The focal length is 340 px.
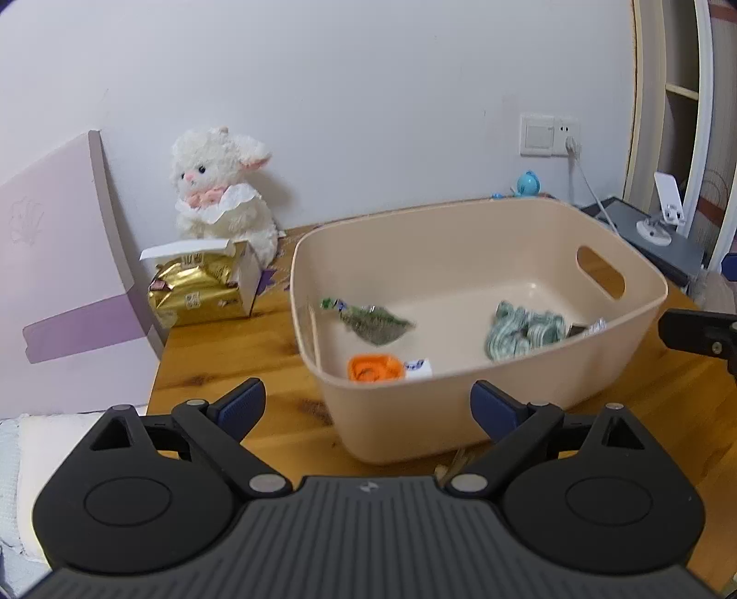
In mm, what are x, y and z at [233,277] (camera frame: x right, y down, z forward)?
(-163, -28, 389)

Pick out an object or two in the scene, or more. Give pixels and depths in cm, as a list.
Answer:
- wooden counter (240,341): 37.7 cm

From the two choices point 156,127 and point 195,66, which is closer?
point 195,66

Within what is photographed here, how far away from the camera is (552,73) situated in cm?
51.5

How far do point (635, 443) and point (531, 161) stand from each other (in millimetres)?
705

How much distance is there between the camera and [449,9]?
0.42m

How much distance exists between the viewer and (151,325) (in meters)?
0.55

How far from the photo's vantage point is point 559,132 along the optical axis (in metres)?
0.59

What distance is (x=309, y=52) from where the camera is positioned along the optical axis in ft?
1.42

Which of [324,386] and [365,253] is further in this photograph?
[365,253]

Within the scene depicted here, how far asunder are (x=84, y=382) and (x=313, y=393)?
609 millimetres

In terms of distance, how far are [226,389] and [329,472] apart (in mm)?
144

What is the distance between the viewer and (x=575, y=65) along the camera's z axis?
506mm

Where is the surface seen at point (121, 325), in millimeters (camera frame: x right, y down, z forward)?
(-449, 45, 503)

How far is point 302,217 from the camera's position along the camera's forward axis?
0.60 meters

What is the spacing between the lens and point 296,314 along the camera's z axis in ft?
0.72

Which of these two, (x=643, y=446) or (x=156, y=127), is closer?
(x=643, y=446)

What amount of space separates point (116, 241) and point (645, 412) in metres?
0.76
